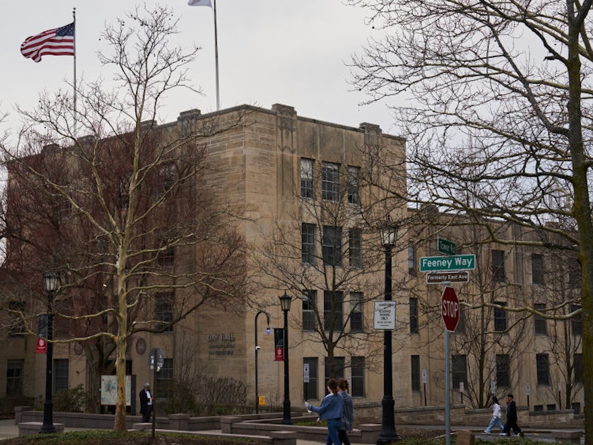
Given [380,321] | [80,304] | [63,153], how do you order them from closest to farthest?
1. [380,321]
2. [63,153]
3. [80,304]

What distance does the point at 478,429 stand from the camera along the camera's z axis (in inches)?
1438

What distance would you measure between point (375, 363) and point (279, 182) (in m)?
10.6

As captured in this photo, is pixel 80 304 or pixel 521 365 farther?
pixel 521 365

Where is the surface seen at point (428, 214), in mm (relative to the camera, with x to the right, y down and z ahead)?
(2818, -181, 18764)

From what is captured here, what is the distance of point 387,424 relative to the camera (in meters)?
20.7

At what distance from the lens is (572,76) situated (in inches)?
540

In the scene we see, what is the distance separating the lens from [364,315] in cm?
4573

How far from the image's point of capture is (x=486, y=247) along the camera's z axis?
168 feet

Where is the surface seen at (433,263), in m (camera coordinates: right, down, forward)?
(2.18, 0.66, 13.94)

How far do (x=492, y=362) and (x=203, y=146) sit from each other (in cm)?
2215

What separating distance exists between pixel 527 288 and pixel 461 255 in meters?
45.9

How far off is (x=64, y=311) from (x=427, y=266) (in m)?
29.1

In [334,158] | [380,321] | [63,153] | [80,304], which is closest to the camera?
[380,321]

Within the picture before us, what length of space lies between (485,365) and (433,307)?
1302 inches

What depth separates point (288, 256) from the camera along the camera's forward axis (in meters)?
37.1

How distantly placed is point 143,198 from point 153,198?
64cm

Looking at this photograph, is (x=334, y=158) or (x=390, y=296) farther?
(x=334, y=158)

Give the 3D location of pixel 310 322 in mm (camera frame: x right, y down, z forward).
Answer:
(714, 5186, 45400)

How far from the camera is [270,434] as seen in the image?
964 inches

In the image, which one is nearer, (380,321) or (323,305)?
(380,321)

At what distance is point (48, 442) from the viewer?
80.6ft

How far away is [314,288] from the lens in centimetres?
4322
